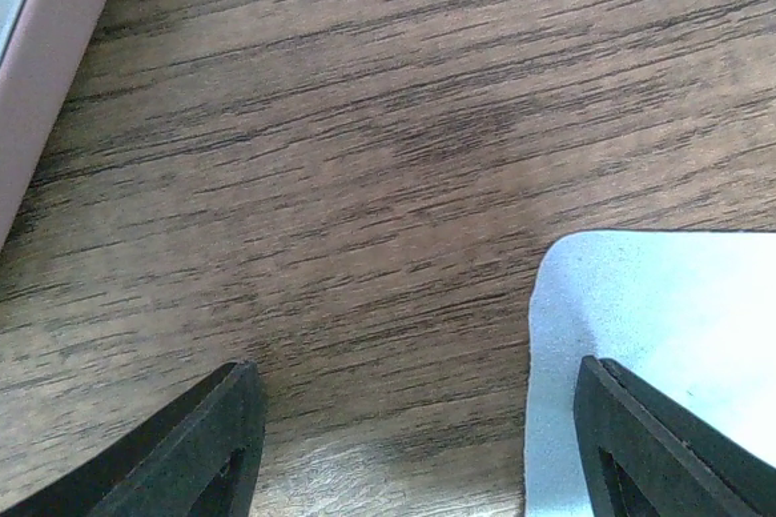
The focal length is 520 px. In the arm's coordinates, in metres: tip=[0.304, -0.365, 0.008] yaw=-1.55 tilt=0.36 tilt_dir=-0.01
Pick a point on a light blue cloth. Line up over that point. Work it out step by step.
Light blue cloth: at (723, 317)
Where the gripper would land: (419, 386)
Error right in the image: about 0.056 m
Error up in the image: about 0.012 m
Image right, in the arm's axes = (cos(yaw), sin(yaw)) = (cos(-1.55), sin(-1.55)) = (0.021, -1.000)
Image up, in the arm's axes = (-sin(yaw), cos(yaw)) = (1.000, 0.021)
Move = error right * image right + error up * image up = 0.056 * (0.021, -1.000) + 0.012 * (1.000, 0.021) = (0.013, -0.056) m
New position = tip + move = (0.304, -0.365) + (0.013, -0.056) = (0.317, -0.421) m
Length of the move = sqrt(0.013^2 + (-0.056)^2) = 0.057 m
Already lined up (within 0.02 m)? 0.057 >= 0.02, so no
